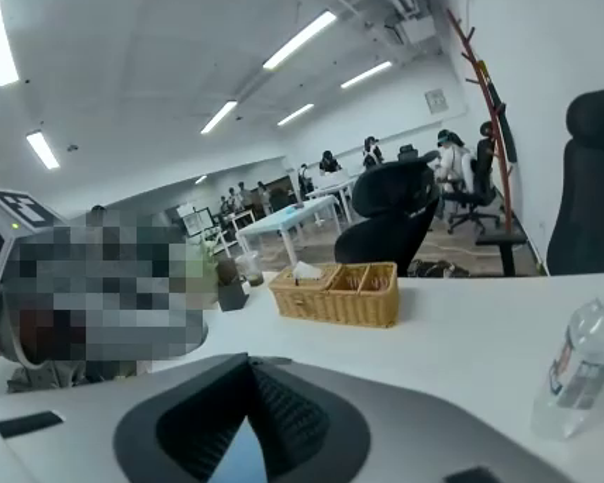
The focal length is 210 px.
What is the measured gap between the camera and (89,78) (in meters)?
1.542

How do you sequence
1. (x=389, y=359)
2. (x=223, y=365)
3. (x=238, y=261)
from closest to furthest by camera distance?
(x=223, y=365) < (x=389, y=359) < (x=238, y=261)

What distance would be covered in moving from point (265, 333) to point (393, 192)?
507 millimetres

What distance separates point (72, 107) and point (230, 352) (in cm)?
417.9

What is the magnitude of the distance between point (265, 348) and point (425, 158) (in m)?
0.636

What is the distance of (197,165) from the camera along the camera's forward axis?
14.870 feet

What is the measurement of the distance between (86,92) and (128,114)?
114.6 cm

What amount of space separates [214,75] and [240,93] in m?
0.911

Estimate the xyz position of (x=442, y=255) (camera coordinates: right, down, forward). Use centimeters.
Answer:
(140.3, 13.0, 201.4)

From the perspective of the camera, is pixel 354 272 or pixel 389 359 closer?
pixel 389 359

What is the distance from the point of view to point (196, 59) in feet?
8.151

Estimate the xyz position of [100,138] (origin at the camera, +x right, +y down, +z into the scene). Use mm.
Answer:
(-3805, -2115, 2755)

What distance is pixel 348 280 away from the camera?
1.822 ft

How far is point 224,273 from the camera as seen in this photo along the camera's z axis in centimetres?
66.1

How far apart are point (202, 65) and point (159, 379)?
13.959 feet

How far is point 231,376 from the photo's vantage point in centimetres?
8.3

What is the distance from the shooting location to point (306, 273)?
20.94 inches

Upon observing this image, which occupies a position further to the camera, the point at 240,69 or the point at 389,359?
the point at 240,69

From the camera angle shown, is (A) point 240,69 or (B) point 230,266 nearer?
(B) point 230,266

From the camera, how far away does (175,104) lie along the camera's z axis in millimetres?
3379

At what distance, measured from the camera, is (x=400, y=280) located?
0.571 m

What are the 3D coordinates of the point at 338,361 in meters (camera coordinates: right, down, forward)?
(0.076, 0.224, 0.377)

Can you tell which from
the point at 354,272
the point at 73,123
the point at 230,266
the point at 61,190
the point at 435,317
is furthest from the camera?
the point at 61,190
